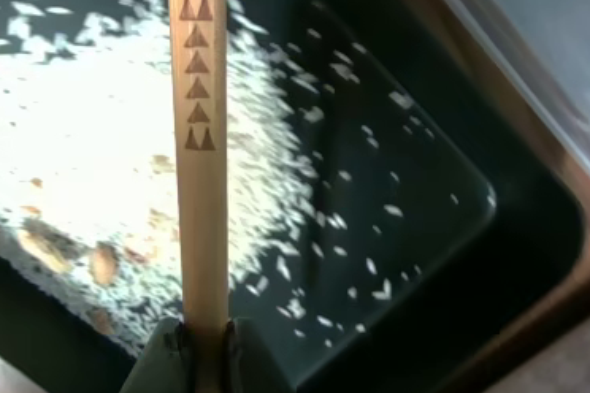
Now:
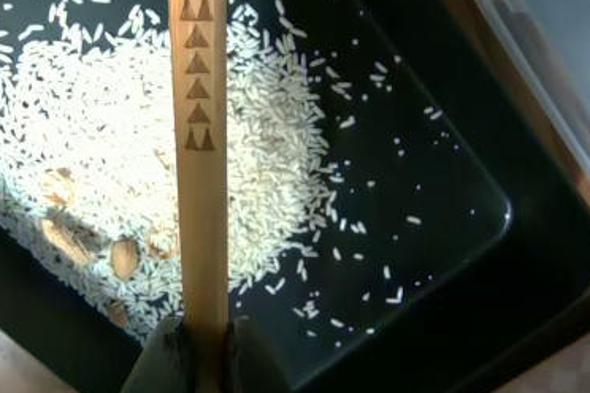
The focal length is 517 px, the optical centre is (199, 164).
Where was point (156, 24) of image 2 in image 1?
[114, 30]
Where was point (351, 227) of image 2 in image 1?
[329, 221]
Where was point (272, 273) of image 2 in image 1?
[252, 272]
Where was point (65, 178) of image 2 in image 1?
[39, 187]
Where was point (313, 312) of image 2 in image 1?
[298, 311]
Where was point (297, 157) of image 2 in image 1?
[265, 152]
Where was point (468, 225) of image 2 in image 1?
[451, 213]
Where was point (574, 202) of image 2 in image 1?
[550, 179]
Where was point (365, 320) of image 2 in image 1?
[353, 317]
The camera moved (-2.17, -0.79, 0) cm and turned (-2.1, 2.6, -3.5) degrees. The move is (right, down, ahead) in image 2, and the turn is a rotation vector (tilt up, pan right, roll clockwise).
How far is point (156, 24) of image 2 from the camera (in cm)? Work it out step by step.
Match in image 1: (114, 30)
Lens distortion: small
Corrected for the turn = (114, 30) rotated by (2.1, -2.6, 3.5) degrees = (98, 3)
Shift in x = 98 - 156 = -58 px
Pixels from centre = 98 - 199 = -101 px
Depth = (focal length · move right - pixels from centre · move ahead) / shift = (517 · (-2.17) - (-101) · 0) / (-58) = (-1121.89 - 0) / (-58) = -1121.89 / (-58) = 19.3 cm
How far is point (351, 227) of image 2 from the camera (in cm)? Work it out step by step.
Match in image 1: (329, 221)
Lens distortion: small
Corrected for the turn = (329, 221) rotated by (2.1, -2.6, 3.5) degrees = (301, 208)
Shift in x = 301 - 351 = -50 px
Pixels from centre = 301 - 199 = 102 px
Depth = (focal length · move right - pixels from centre · move ahead) / shift = (517 · (-2.17) - 102 · 0) / (-50) = (-1121.89 - 0) / (-50) = -1121.89 / (-50) = 22.4 cm
